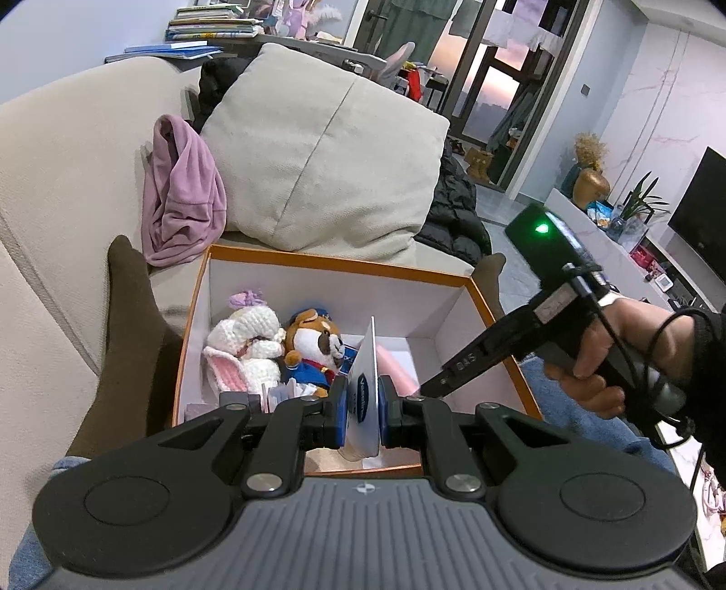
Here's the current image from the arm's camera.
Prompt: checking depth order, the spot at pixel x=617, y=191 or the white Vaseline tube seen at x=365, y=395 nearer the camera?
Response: white Vaseline tube seen at x=365, y=395

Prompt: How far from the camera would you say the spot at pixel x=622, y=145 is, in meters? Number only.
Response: 1.949

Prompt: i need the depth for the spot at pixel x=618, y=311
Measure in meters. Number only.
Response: 0.179

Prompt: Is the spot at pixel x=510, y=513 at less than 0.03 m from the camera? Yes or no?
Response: no

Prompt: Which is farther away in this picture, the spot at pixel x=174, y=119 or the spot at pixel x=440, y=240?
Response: spot at pixel x=440, y=240

